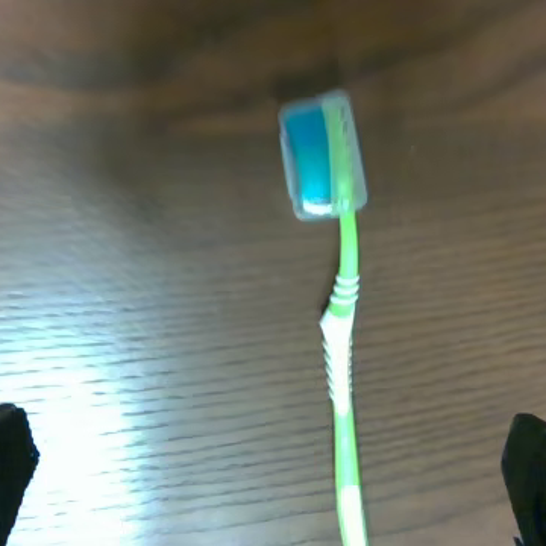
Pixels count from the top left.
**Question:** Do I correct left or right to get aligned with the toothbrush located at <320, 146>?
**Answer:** Right

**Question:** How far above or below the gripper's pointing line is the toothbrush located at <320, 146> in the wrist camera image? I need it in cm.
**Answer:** 4.5 centimeters up

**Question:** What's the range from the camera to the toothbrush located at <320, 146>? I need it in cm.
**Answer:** Approximately 14.3 centimeters

